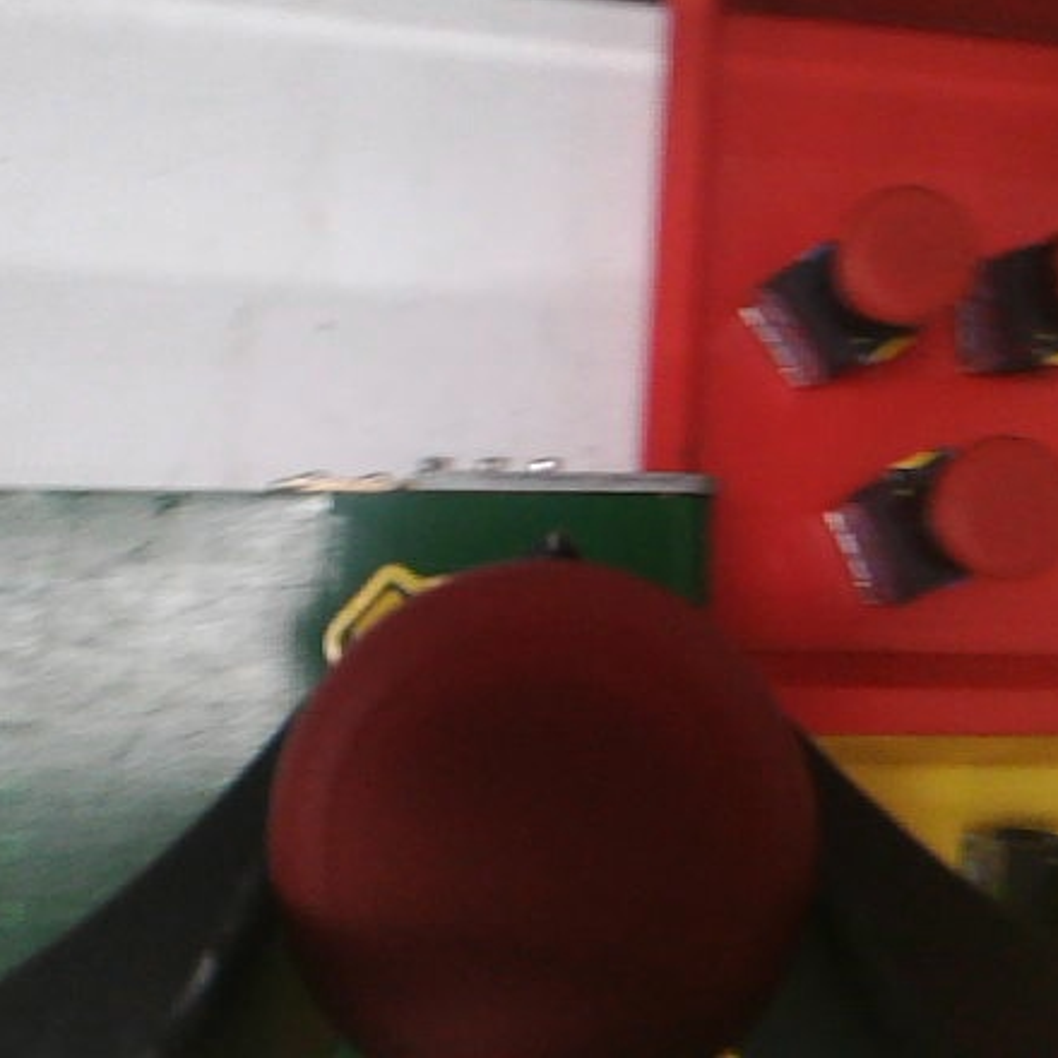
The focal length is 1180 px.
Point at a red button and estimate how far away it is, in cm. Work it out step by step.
Position in the image: (1003, 498)
Edges: (954, 559), (1056, 457)
Span in pixels = sqrt((1056 - 954)**2 + (559 - 457)**2) = 144 px
True span ~ 3.8 cm
Depth = focal length * true span / span in pixels = 1180 * 3.8 / 144 = 31.1 cm
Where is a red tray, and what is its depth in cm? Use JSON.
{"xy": [837, 70], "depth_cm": 40.2}
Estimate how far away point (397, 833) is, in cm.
7.6
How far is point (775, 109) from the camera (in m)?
0.397
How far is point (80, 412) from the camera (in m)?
0.345
